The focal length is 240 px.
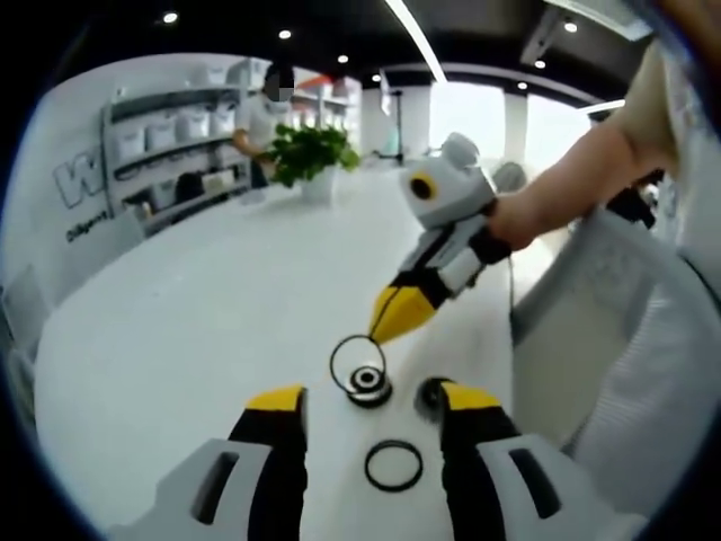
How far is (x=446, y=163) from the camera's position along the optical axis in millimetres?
180

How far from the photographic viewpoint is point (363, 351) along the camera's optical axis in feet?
0.828

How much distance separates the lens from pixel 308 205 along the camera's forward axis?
0.794 metres

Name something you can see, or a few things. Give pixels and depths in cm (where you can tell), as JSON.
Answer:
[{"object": "thin black rubber ring", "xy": [355, 356]}, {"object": "loose rubber ring", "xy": [394, 464]}, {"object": "metal wheel", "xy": [368, 387], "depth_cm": 19.1}]

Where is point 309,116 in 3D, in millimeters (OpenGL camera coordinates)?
(-855, 2341, -2856)

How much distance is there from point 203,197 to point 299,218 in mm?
1749

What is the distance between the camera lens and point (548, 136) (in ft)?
10.259

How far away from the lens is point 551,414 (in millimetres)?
185

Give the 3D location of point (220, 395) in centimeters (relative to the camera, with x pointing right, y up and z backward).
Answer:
(-15.4, -12.2, -19.4)

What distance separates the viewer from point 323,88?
8.801 ft

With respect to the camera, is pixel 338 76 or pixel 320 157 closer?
pixel 320 157

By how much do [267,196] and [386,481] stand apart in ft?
3.714

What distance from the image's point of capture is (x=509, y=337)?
0.831 ft

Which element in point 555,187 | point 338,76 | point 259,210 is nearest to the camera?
point 555,187

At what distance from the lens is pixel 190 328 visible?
0.276 metres

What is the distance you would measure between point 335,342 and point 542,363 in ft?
0.855

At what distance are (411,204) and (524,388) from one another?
0.249m

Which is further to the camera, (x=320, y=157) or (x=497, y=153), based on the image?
(x=497, y=153)
